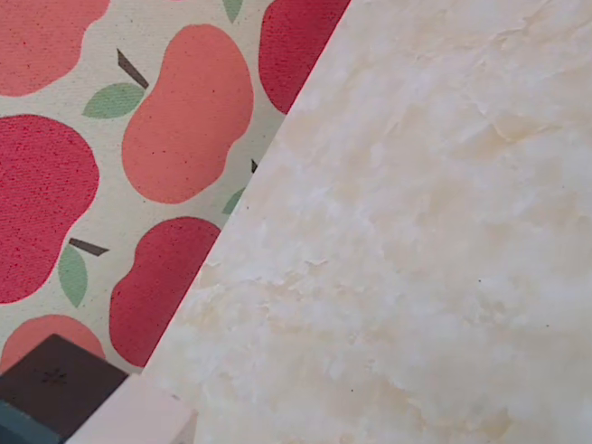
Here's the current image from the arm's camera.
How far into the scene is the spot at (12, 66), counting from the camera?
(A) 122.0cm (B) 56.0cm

B

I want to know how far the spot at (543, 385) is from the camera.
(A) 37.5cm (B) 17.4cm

A

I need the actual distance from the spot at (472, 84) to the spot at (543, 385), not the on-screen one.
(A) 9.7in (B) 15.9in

A

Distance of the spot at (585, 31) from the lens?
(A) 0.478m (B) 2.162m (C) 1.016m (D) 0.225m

A

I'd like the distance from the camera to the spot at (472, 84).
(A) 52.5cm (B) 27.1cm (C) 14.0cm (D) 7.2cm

A

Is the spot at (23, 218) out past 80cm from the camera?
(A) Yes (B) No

B

